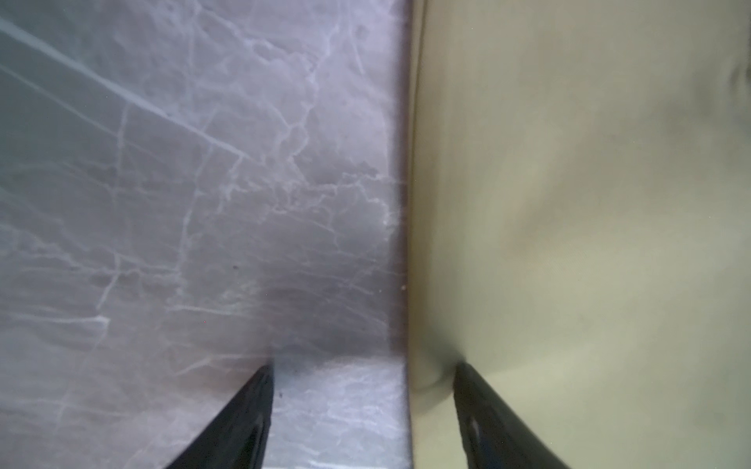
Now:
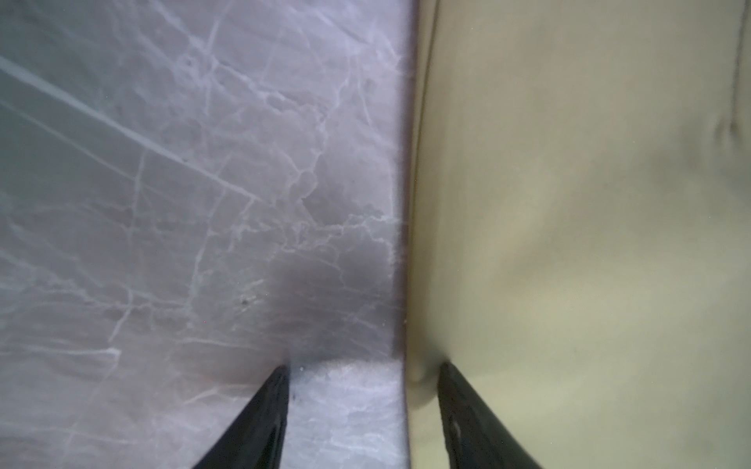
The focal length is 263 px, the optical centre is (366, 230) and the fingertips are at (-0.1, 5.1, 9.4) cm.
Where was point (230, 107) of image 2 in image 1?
[215, 56]
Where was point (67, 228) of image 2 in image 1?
[49, 189]
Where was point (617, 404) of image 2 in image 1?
[621, 372]
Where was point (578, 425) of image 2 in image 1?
[581, 394]
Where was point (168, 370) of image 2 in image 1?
[159, 339]
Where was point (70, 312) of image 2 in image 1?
[55, 278]
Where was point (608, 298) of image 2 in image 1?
[612, 259]
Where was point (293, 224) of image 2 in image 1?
[284, 184]
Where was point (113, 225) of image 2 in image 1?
[96, 185]
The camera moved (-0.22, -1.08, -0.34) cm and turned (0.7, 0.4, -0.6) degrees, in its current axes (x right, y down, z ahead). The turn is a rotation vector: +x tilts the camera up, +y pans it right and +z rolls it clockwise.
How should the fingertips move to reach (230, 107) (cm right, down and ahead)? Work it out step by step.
Same point in image 1: (215, 56)
Lens distortion: small
Without the rotation = (215, 56) rotated by (-0.7, -0.4, 0.6) degrees = (216, 58)
Shift in y = 58 − 107 = -49 px
Pixels from centre = 58 − 230 = -172 px
Depth = (focal length × move down − pixels from centre × move ahead) / shift = (263 × (-1.08) − (-172) × (-0.34)) / (-49) = (-284.04 − 58.48) / (-49) = -342.52 / (-49) = 7.0 cm
Right of the camera ≈ -3.6 cm
Down from the camera ≈ -3.0 cm
Offset = (right, down, depth) − fingertips = (-3.6, -3.0, 7.0) − (-0.1, 5.1, 9.4) = (-3.5, -8.1, -2.4) cm
Would the fingertips close on that exact spot? no
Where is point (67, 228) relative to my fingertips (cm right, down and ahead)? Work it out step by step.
Same point in image 1: (49, 189)
Lens distortion: small
Without the rotation = (49, 189) rotated by (-0.7, -0.4, 0.6) degrees = (46, 189)
Shift in y = 189 − 228 = -39 px
Pixels from centre = 189 − 230 = -41 px
Depth = (focal length × move down − pixels from centre × move ahead) / shift = (263 × (-1.08) − (-41) × (-0.34)) / (-39) = (-284.04 − 13.94) / (-39) = -297.98 / (-39) = 7.6 cm
Right of the camera = (x − centre x) × depth / focal length = (67 − 366) × 7.6 / 263 = -8.6 cm
Down from the camera = (y − centre y) × depth / focal length = (228 − 230) × 7.6 / 263 = -0.1 cm
Offset = (right, down, depth) − fingertips = (-8.6, -0.1, 7.6) − (-0.1, 5.1, 9.4) = (-8.5, -5.2, -1.8) cm
Would the fingertips close on that exact spot? no
